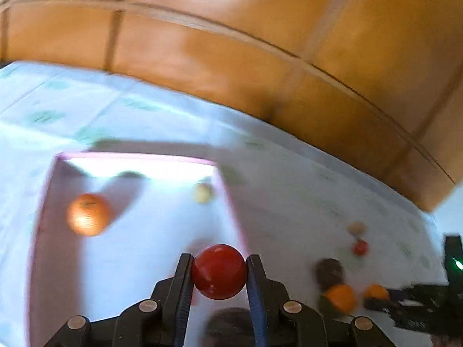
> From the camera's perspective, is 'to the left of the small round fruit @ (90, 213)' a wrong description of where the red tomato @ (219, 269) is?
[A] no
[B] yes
B
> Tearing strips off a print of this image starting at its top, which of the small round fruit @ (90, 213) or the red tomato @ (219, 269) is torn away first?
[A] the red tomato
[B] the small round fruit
B
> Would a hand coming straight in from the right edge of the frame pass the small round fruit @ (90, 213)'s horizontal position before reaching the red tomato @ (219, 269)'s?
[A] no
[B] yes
A
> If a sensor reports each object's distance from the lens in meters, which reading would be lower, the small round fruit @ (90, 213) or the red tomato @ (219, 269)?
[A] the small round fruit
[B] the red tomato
B
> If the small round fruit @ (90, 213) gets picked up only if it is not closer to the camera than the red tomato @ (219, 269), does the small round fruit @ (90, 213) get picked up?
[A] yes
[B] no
A
